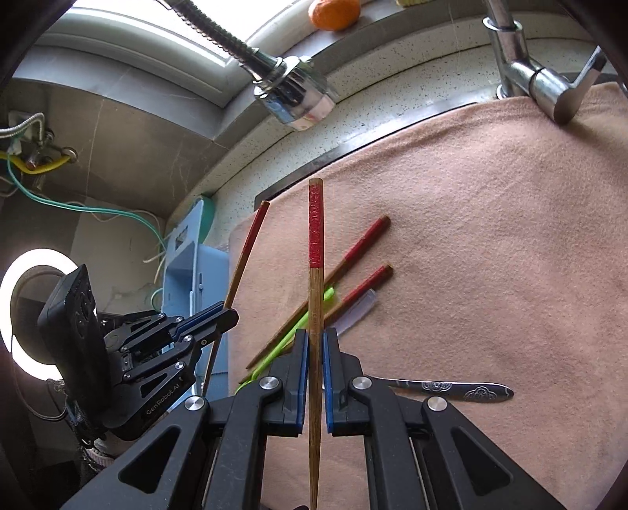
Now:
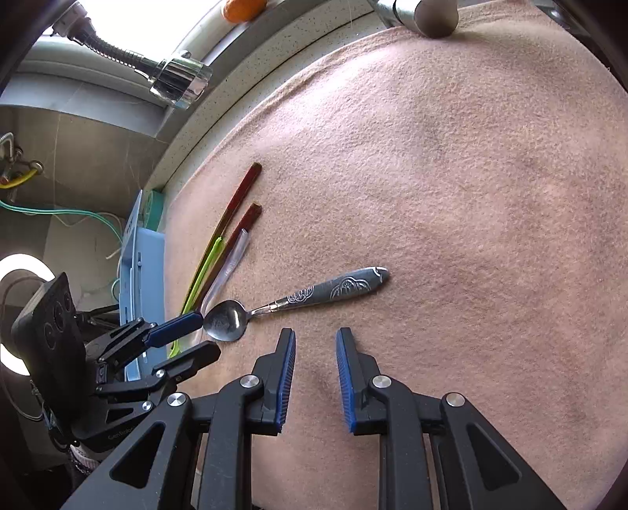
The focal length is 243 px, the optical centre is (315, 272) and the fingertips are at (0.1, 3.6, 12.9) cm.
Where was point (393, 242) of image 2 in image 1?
[528, 337]
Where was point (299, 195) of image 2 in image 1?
[445, 271]
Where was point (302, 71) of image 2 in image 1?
[434, 119]
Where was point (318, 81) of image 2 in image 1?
[454, 138]
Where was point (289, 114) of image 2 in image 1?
[422, 168]
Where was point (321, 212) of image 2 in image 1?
[469, 296]
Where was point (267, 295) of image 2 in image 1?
[397, 361]
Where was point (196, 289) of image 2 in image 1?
[290, 336]
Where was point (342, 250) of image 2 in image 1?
[486, 336]
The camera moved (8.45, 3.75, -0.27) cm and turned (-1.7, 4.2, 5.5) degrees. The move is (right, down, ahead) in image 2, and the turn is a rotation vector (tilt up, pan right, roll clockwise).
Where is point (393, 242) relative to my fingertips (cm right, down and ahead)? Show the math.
Same point in image 1: (528, 337)
Lens distortion: too large to triangulate
Estimated depth ≈ 11.1 cm
Right of the camera = (x − centre x) × depth ÷ focal length = (393 − 315) × 11.1 ÷ 243 = 3.6 cm
Down from the camera = (y − centre y) × depth ÷ focal length = (242 − 272) × 11.1 ÷ 243 = -1.4 cm
Offset = (right, down, depth) − fingertips = (3.6, -1.4, 11.1) − (0.1, 3.6, 12.9) = (3.5, -5.0, -1.8) cm
Between the fingers? no
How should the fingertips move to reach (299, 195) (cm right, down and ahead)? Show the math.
Same point in image 1: (445, 271)
Lens distortion: too large to triangulate
Estimated depth ≈ 15.1 cm
Right of the camera ≈ -1.1 cm
Down from the camera ≈ -5.0 cm
Offset = (right, down, depth) − fingertips = (-1.1, -5.0, 15.1) − (0.1, 3.6, 12.9) = (-1.2, -8.6, 2.2) cm
Between the fingers? no
